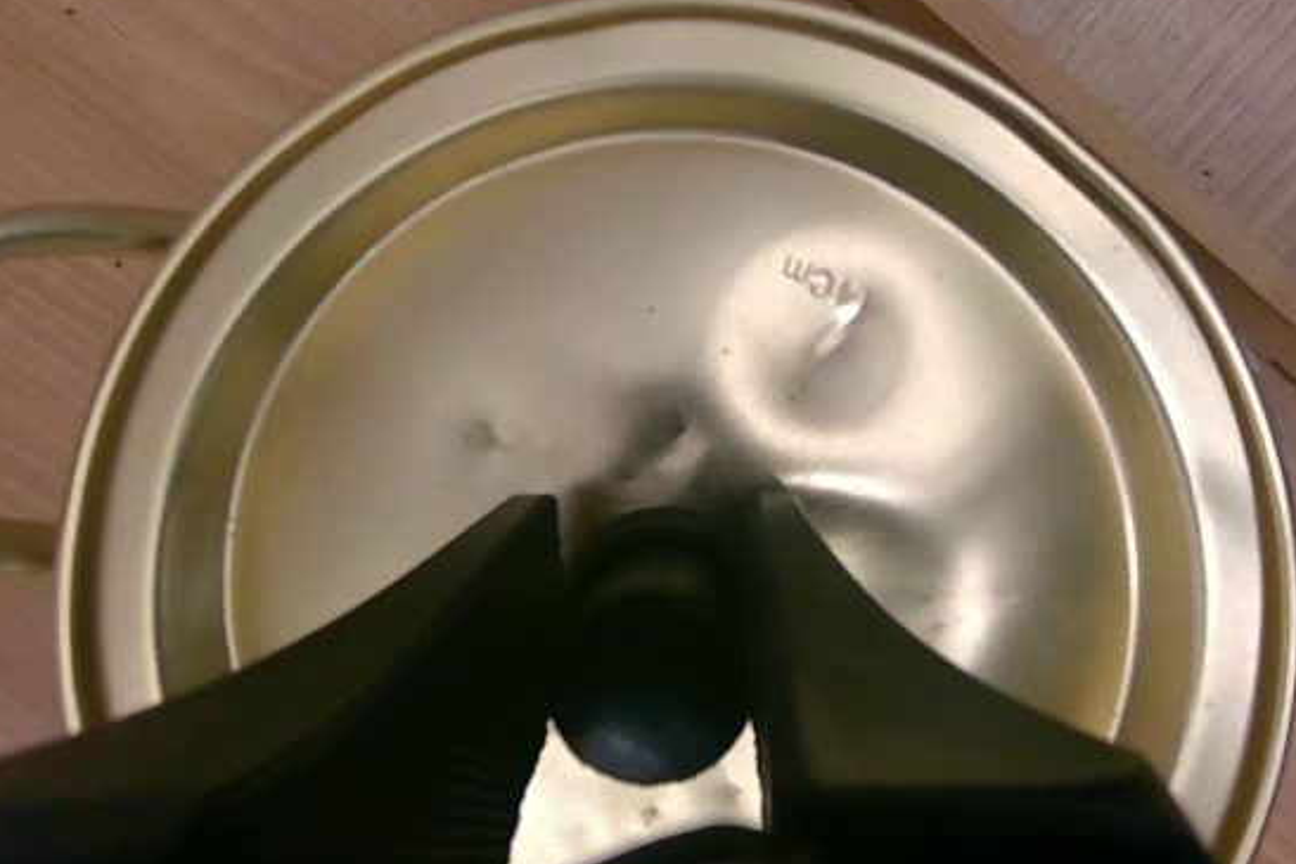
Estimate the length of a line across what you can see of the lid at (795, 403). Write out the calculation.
Real size ≈ 16.0 cm
Opposite edges: (131, 327), (1274, 459)
Size in the image = √((1274 − 131)² + (459 − 327)²) = 1151 px
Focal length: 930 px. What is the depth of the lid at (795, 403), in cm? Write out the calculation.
Distance = focal length × real size / size in the image = 930 × 16.0 / 1151 = 12.9 cm
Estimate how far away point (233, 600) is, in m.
0.132
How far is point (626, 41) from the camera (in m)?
0.127
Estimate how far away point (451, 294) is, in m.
0.128
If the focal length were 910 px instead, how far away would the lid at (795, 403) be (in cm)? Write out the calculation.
Distance = focal length × real size / size in the image = 910 × 16.0 / 1151 = 12.6 cm
